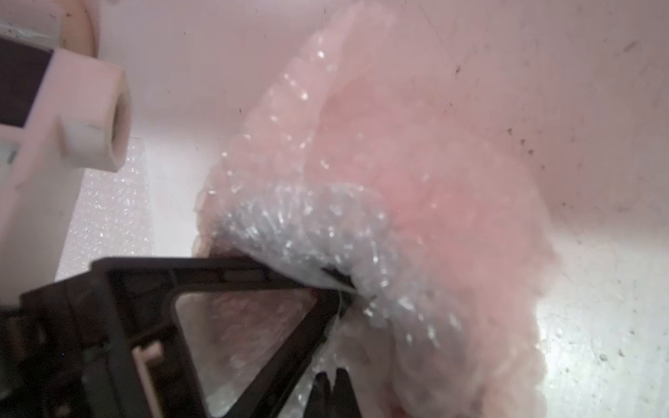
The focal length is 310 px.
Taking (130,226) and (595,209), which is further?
(130,226)

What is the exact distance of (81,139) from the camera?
0.107 metres

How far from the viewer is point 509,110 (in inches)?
5.15

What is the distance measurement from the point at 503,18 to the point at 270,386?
0.505ft

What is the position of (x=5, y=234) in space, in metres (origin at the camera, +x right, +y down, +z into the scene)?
(-0.089, 0.006, 0.086)

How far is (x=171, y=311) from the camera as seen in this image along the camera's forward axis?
0.084m

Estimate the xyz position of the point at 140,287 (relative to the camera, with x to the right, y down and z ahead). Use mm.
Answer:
(-50, 19, 83)

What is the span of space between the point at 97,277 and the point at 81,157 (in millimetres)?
57

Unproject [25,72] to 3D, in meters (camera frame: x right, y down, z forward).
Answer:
(-0.098, -0.040, 0.100)

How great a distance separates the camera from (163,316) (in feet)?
0.269

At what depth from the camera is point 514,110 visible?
130 mm

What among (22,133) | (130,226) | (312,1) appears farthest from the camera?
(130,226)

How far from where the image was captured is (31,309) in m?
0.079

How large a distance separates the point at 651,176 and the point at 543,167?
3.4 cm

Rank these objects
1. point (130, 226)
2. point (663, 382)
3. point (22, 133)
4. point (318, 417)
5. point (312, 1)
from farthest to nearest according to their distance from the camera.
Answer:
point (130, 226), point (312, 1), point (663, 382), point (22, 133), point (318, 417)

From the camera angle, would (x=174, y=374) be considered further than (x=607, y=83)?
No

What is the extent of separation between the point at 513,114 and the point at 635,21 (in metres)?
0.045

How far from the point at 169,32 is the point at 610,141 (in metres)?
0.261

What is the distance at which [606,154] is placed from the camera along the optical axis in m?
0.118

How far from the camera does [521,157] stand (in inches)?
5.17

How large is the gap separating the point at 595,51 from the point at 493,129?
41 mm

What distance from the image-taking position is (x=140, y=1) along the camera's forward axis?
234 millimetres

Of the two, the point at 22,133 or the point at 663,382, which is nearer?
the point at 22,133
